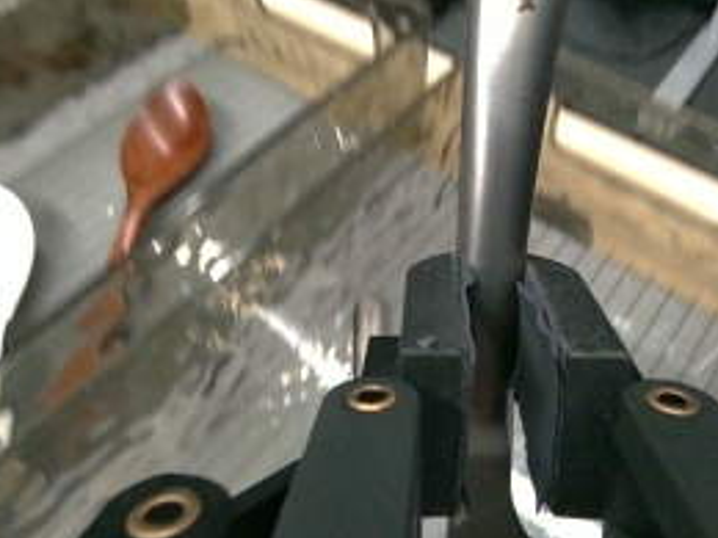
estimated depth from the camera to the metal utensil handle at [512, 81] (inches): 3.1
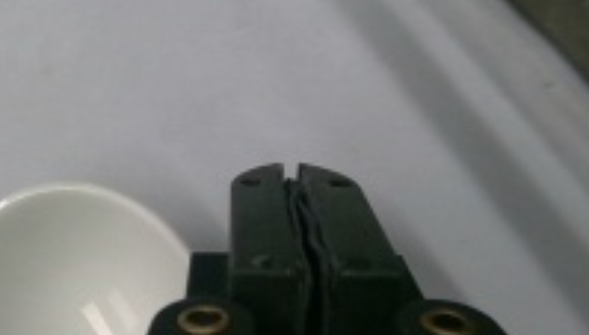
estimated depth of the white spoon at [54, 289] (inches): 3.9
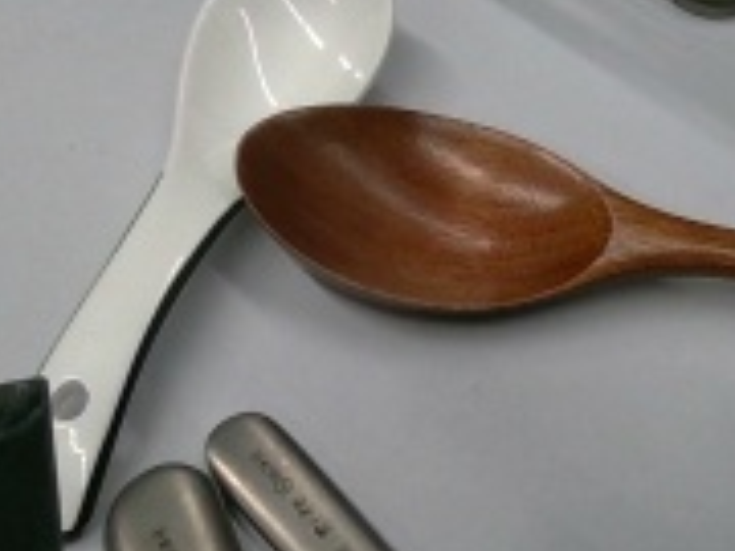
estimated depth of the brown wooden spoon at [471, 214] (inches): 6.1
